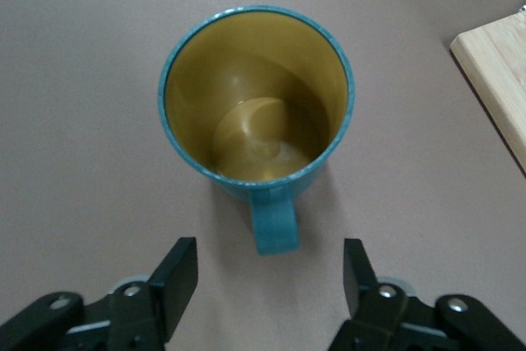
How far up or down in the gripper frame must the TCP shift to be aligned with the cup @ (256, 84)?
1. 9 cm down 2. 9 cm up
2
left or right of the jaws: the cup
1. right 2. left
2
What's the along-axis gap between the gripper tips and the cup?
1. 7 cm 2. 3 cm
1
